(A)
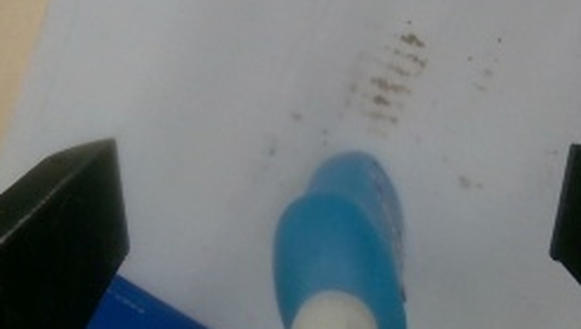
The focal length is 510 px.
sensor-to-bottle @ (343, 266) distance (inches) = 8.2
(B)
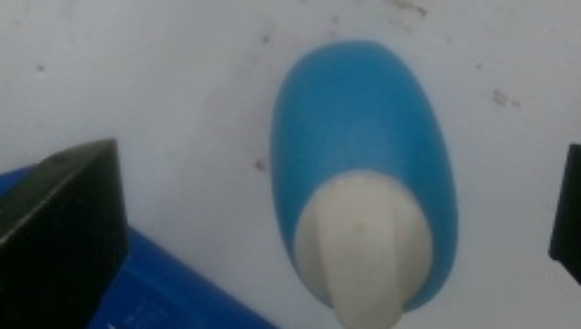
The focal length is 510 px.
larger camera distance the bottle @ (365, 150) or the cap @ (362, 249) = bottle
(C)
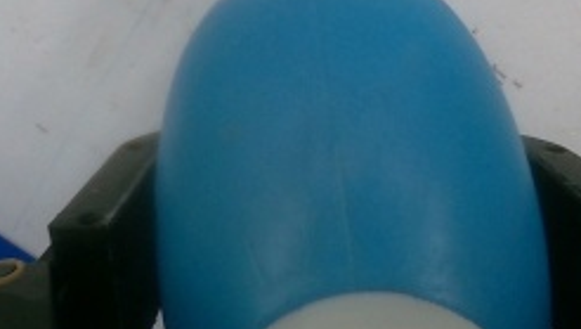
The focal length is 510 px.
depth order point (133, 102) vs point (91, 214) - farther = point (133, 102)
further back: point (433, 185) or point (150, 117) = point (150, 117)
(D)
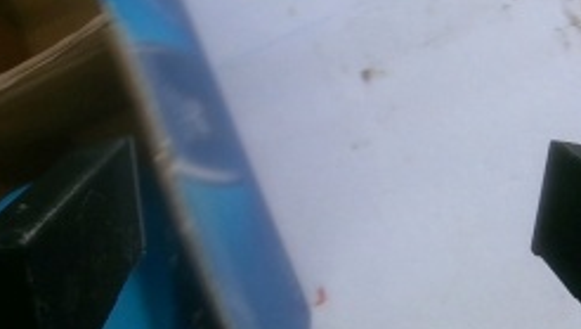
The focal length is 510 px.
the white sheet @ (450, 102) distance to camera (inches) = 12.0
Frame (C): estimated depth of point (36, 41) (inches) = 8.5
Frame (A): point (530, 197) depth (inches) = 13.7
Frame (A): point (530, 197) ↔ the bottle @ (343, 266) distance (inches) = 7.9
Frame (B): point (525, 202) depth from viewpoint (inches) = 11.7
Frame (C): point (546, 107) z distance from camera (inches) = 8.6
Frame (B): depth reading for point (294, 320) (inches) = 13.3
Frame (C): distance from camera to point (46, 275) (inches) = 2.7
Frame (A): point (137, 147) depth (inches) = 15.7
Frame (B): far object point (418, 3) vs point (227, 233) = point (227, 233)
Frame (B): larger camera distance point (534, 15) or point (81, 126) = point (81, 126)
